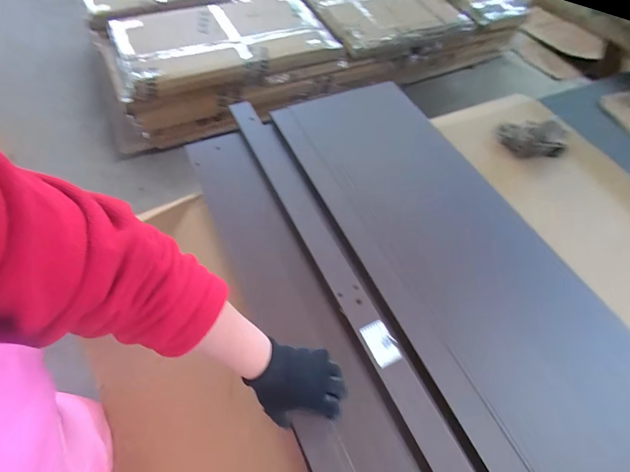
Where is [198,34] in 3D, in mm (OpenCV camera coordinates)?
(-613, -1057, 1595)

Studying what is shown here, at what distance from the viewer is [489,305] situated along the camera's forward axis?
75.3 centimetres

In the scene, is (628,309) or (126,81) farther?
(126,81)

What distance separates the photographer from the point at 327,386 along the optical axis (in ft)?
1.352

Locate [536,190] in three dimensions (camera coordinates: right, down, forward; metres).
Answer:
(0.610, -0.127, 0.839)

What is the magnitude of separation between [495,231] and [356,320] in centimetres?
42.9

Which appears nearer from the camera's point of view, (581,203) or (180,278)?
(180,278)

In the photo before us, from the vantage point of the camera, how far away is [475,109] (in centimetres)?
88.4

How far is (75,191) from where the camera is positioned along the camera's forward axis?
0.239 meters

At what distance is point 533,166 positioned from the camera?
82.4cm

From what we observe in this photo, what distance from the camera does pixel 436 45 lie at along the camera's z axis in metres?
2.168

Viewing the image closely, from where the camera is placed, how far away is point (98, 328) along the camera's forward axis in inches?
10.19

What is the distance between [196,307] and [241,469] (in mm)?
442

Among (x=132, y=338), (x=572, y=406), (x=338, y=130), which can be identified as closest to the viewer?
(x=132, y=338)

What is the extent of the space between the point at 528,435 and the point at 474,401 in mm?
114

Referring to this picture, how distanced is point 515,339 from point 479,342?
0.078m

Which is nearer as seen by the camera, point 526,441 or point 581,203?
point 526,441

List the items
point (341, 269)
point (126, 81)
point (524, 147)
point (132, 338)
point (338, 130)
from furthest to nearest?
point (126, 81)
point (338, 130)
point (524, 147)
point (341, 269)
point (132, 338)

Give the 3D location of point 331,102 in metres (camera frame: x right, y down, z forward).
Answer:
(0.044, -0.367, 0.835)

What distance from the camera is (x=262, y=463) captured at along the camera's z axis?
0.563 m

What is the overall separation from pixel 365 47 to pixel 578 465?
78.57 inches

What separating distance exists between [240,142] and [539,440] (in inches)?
35.75

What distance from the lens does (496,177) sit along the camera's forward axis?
0.857 meters
